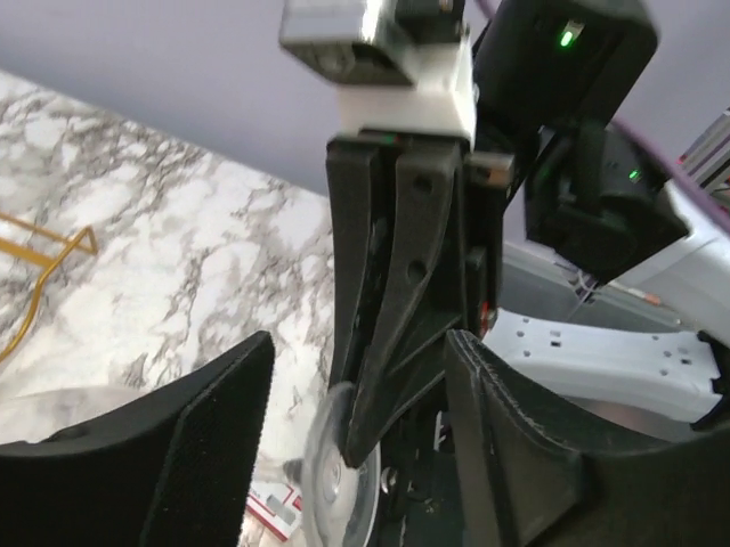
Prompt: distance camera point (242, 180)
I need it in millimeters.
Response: 641

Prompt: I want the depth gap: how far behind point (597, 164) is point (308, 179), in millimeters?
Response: 456

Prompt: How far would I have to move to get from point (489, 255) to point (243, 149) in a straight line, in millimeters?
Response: 548

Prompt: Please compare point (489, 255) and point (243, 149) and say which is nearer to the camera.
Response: point (489, 255)

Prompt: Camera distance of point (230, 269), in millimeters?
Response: 553

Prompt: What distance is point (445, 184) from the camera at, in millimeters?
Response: 177

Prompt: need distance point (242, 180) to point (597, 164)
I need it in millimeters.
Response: 483

